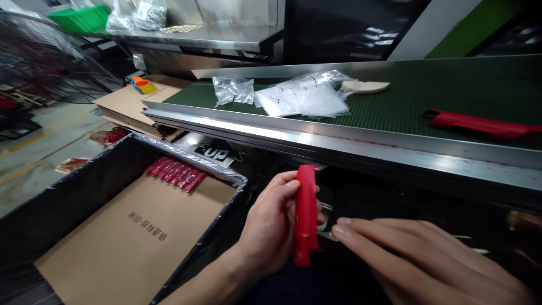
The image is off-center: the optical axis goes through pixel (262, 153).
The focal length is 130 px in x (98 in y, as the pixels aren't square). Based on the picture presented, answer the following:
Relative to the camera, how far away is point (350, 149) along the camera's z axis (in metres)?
0.237

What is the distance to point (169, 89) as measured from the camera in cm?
78.4

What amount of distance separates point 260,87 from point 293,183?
1.508 ft

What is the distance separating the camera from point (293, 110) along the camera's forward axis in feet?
1.061

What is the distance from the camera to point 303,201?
0.478ft

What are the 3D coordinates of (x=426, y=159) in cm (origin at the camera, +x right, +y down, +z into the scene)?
(24.4, 1.2, 20.1)

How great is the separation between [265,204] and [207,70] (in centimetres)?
83.6

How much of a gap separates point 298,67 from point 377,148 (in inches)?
19.13

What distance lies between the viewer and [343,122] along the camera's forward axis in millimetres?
289

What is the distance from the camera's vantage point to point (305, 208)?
0.141 metres

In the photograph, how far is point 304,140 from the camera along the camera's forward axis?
26.9 centimetres

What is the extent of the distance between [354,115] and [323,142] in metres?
0.125

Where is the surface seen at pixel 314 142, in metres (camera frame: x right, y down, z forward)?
(0.099, -0.027, 0.260)

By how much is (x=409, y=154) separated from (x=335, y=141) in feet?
0.355

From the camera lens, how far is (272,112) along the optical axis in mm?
337

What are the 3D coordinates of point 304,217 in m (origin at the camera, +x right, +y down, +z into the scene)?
(0.043, 0.087, 0.138)

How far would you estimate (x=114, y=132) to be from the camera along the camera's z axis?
3.469 feet
